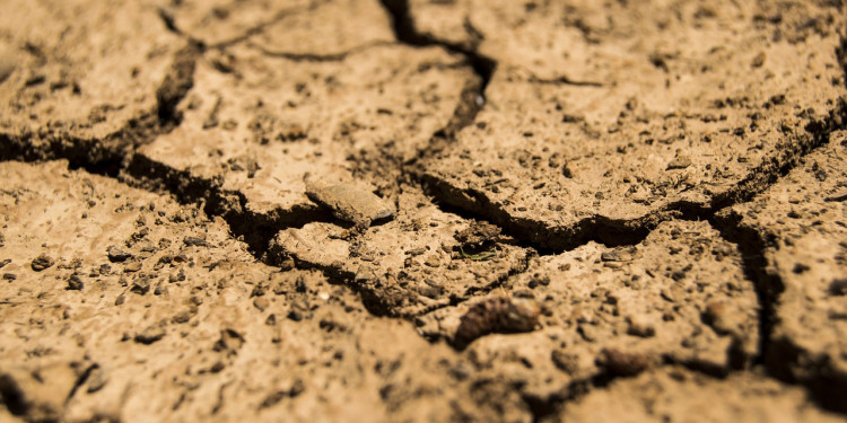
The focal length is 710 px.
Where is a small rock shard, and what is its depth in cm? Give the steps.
Location: (350, 202)
Endpoints: (306, 188), (393, 216)
Apparent size = √((393 - 306)² + (216 - 188)²) = 91 px
Physical size ≈ 3.0 cm
Distance from the camera = focal length · physical size / apparent size = 710 · 3.0 / 91 = 23.4 cm
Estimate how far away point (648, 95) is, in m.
0.26
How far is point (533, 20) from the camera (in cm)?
30.5
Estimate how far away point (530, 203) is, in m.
0.23
